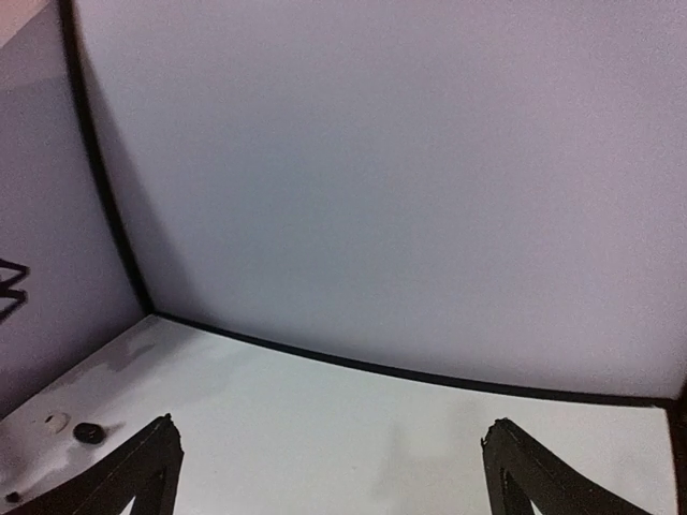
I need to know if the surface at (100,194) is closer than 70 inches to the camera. Yes
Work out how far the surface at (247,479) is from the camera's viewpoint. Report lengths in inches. Close to 15.9 inches.
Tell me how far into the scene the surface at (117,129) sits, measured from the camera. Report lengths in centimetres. 70.0 centimetres, roughly.
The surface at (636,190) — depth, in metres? Estimated at 0.295 metres.
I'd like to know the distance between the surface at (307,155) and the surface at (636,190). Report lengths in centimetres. Close to 41.3 centimetres.
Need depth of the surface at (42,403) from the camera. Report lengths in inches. The depth is 22.9 inches.
